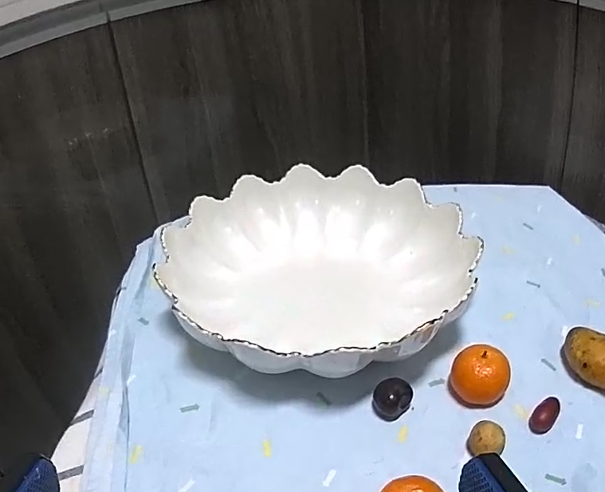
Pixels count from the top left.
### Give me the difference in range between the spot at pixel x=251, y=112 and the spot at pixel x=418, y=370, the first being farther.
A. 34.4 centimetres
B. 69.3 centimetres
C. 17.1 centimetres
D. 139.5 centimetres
A

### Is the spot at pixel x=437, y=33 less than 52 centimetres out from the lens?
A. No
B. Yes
A

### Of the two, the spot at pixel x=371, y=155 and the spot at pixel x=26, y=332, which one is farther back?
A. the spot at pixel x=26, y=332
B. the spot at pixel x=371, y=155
B

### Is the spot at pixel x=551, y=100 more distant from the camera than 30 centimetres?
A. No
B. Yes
B

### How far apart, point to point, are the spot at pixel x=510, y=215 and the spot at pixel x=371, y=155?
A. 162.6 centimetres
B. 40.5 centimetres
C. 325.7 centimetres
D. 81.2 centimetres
B

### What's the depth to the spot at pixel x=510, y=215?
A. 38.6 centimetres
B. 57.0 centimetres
B

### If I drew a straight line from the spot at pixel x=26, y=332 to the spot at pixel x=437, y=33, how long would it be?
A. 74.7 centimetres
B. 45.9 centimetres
A

